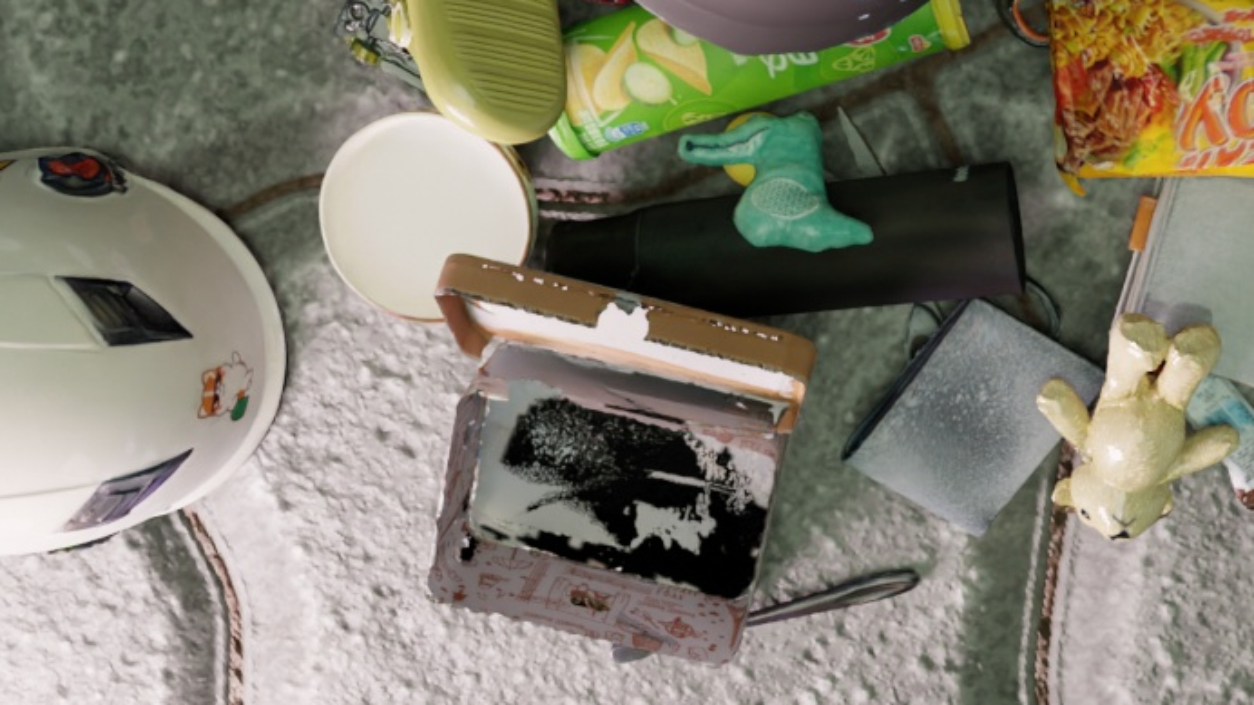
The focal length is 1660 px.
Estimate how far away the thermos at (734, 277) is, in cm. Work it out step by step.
Edge pixels: (540, 266), (1022, 220)
Physical size parallel to the image plane ~ 24.8 cm
Size in the image = sqrt((1022 - 540)**2 + (266 - 220)**2) = 484 px
Distance = focal length * physical size / size in the image = 1660 * 24.8 / 484 = 85.1 cm
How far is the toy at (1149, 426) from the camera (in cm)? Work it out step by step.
Edge pixels: (1130, 314), (1130, 538)
Physical size parallel to the image plane ~ 11.4 cm
Size in the image = 538 - 314 = 224 px
Distance = focal length * physical size / size in the image = 1660 * 11.4 / 224 = 84.5 cm
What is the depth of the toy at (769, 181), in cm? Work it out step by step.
Edge pixels: (680, 138), (872, 241)
Physical size parallel to the image plane ~ 10.7 cm
Size in the image = sqrt((872 - 680)**2 + (241 - 138)**2) = 218 px
Distance = focal length * physical size / size in the image = 1660 * 10.7 / 218 = 81.5 cm
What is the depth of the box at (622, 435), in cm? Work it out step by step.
Edge pixels: (436, 283), (811, 375)
Physical size parallel to the image plane ~ 19.9 cm
Size in the image = sqrt((811 - 436)**2 + (375 - 283)**2) = 386 px
Distance = focal length * physical size / size in the image = 1660 * 19.9 / 386 = 85.6 cm
